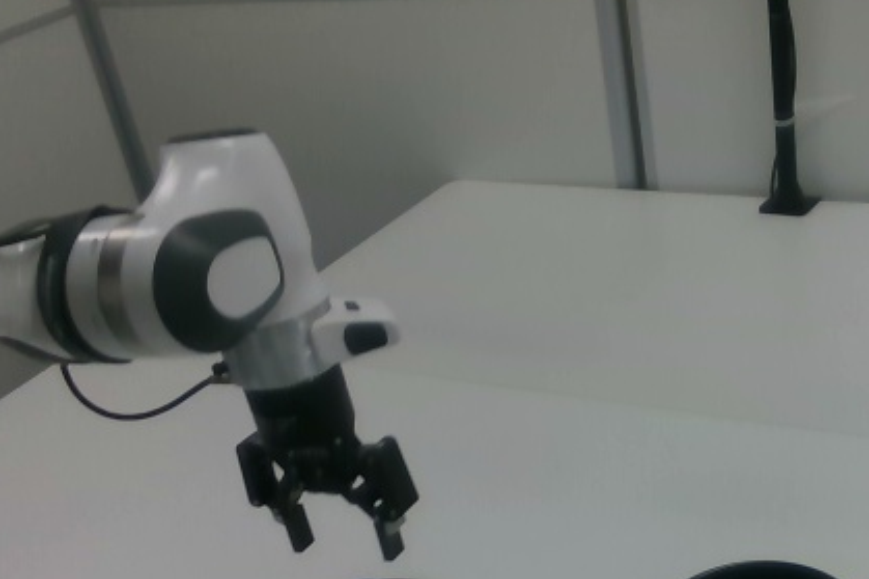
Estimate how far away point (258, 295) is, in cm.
84.5
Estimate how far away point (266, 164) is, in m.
0.874
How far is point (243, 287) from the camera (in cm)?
83.3
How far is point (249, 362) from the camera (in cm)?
91.6
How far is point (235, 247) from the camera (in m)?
0.823
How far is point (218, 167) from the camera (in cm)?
84.7
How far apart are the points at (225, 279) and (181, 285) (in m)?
0.031
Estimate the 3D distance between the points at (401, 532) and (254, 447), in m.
0.138
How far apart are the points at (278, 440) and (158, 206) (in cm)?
20.4
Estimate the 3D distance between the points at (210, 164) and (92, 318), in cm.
12.9
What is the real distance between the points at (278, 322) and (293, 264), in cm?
4.3
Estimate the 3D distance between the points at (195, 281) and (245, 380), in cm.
13.8
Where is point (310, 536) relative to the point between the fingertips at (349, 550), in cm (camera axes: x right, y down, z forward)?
-3.8, -1.1, 2.2
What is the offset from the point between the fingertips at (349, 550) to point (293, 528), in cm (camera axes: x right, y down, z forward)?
-4.7, -1.9, 0.2
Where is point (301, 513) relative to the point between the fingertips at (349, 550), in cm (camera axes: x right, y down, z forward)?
-4.2, -3.1, 1.1
